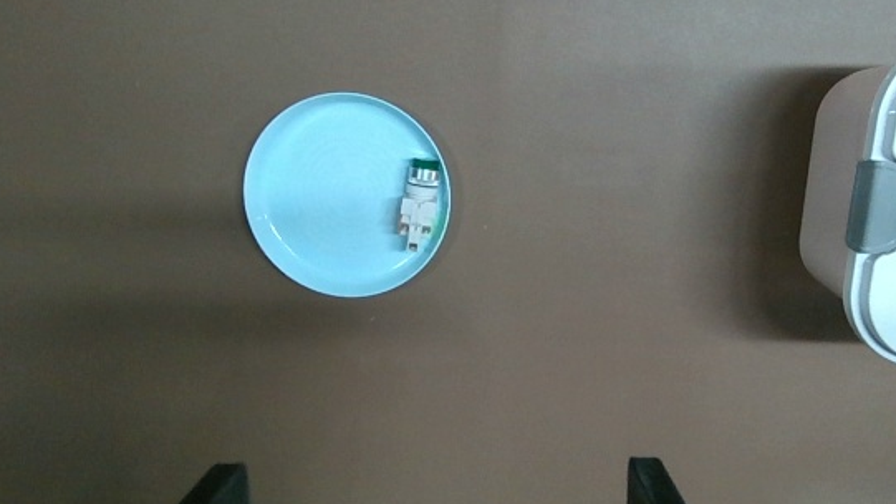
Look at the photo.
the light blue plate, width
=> 186 mm
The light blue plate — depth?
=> 581 mm
